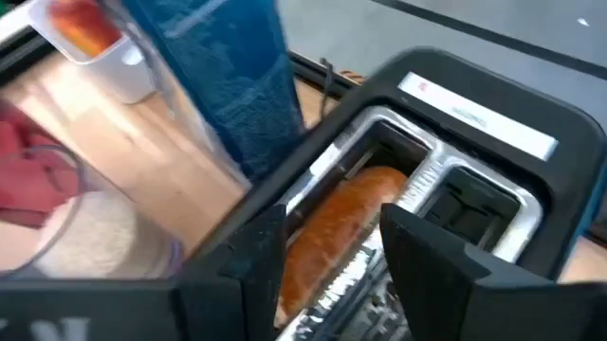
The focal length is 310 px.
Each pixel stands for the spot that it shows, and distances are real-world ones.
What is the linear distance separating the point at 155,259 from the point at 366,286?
0.197 meters

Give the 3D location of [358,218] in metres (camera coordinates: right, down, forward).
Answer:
(0.027, 0.024, 0.147)

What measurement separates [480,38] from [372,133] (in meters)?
1.618

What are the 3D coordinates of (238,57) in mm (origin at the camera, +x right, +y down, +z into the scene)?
(-33, -59, 161)

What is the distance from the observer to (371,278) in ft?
0.436

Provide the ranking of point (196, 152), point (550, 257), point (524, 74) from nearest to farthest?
point (550, 257)
point (196, 152)
point (524, 74)

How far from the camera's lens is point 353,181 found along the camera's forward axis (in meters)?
0.164

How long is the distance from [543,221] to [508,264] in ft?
0.294

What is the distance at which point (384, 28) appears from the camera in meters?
1.539

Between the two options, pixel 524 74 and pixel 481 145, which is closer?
pixel 481 145

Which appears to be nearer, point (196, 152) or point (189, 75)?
point (189, 75)

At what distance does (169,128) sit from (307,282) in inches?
12.91

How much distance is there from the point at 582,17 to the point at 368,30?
982 millimetres

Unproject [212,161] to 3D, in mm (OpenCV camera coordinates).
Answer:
(-104, -9, 360)

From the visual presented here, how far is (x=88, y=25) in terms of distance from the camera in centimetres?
41.0

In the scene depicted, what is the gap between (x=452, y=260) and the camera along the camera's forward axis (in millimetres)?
66

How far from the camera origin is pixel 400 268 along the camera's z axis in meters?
0.089

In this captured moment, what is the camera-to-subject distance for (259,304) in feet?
0.237

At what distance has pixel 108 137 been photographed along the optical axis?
1.316 ft

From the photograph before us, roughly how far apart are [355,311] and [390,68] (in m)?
0.134

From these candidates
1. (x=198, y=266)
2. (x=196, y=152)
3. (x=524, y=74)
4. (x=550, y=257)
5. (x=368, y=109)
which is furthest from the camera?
(x=524, y=74)

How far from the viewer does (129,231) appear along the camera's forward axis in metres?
0.224

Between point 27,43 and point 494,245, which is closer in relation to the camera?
point 494,245
